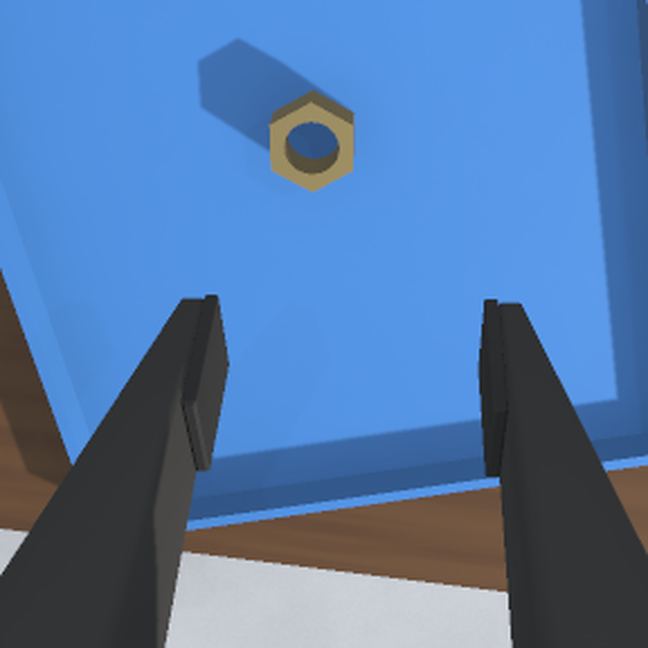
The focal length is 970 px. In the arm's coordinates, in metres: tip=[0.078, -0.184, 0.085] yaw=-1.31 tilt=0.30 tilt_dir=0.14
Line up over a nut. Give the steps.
Nut: pixel (302, 165)
Where the gripper would land: (355, 214)
Offset right in the picture ≈ -0.011 m
Offset up in the picture ≈ 0.013 m
Picture right, in the arm's axes = (cos(yaw), sin(yaw)) = (cos(-1.31), sin(-1.31)) = (0.258, -0.966)
Picture up, in the arm's axes = (-sin(yaw), cos(yaw)) = (0.966, 0.258)
Move = offset right × picture right + offset up × picture up = -0.011 × (0.258, -0.966) + 0.013 × (0.966, 0.258) = (0.010, 0.014) m
New position = tip + move = (0.078, -0.184) + (0.010, 0.014) = (0.088, -0.170) m
Distance to move = √(0.010² + 0.014²) = 0.017 m
Lined up before moving (within 0.02 m)? 0.017 < 0.02, so yes
